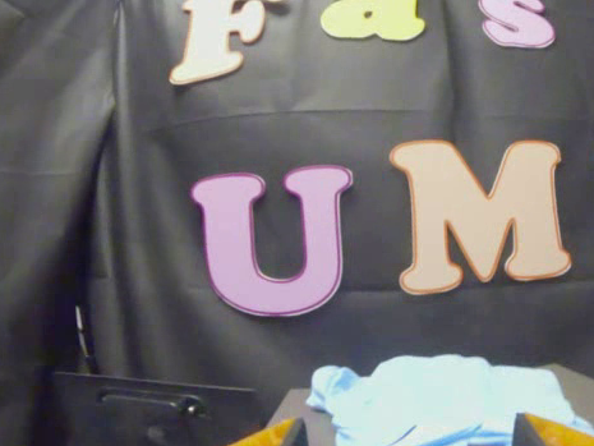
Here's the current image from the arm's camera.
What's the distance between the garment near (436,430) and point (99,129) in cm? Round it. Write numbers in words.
Eighty-seven centimetres.

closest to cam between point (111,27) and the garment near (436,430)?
The garment near (436,430).

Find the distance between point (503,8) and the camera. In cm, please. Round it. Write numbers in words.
Seventy-four centimetres.

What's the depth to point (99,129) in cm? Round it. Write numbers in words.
Eighty-one centimetres.

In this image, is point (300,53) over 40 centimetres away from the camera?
Yes.

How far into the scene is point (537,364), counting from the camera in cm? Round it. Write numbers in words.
Sixty-three centimetres.

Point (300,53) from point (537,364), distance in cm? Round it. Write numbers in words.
Eighty-four centimetres.

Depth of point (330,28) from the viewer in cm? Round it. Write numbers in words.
Eighty centimetres.

